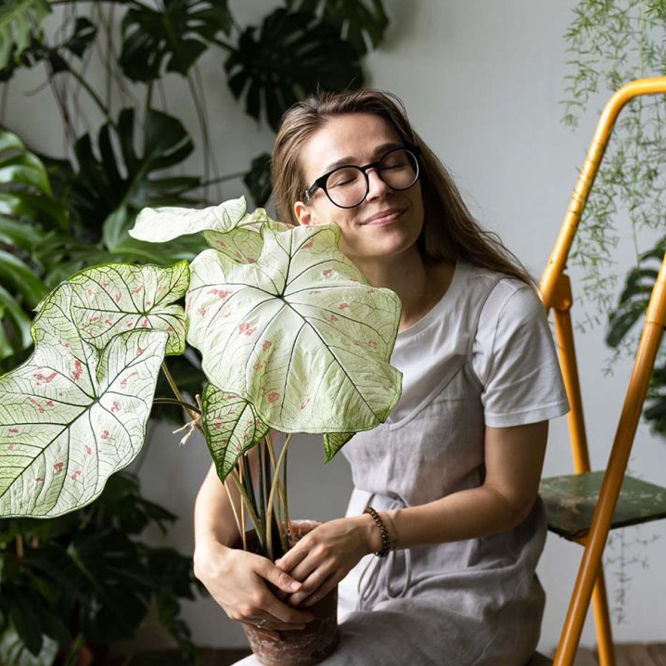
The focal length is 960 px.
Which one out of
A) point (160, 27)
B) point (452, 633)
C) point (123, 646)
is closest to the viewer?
point (452, 633)

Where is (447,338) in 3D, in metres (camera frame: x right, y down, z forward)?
(0.15, 0.01, 1.28)

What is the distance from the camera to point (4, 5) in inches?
78.5

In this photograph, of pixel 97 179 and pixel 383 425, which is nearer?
pixel 383 425

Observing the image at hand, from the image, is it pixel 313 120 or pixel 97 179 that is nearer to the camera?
pixel 313 120

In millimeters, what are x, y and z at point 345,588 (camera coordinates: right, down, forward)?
(18, 370, 1384)

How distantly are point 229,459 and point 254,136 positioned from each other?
1680 millimetres

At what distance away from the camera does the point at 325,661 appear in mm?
1120

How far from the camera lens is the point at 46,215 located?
1912 mm

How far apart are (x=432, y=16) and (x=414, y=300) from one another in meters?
1.25

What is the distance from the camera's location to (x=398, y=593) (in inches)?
51.4

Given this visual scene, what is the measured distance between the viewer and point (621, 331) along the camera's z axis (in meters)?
2.24

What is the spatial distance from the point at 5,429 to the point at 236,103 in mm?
1715

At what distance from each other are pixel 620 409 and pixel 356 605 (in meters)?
1.28

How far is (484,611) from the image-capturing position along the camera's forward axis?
1235 millimetres

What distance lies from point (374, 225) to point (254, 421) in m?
0.40

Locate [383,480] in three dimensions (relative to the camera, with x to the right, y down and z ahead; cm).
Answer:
(7, 21, 135)

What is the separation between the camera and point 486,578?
4.16 feet

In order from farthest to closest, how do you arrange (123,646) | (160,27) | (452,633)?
(123,646)
(160,27)
(452,633)

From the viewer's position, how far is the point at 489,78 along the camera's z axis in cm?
233

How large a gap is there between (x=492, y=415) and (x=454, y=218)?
0.95ft

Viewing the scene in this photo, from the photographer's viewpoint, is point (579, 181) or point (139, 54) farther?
point (139, 54)

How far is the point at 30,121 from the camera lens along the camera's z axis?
2.42 meters
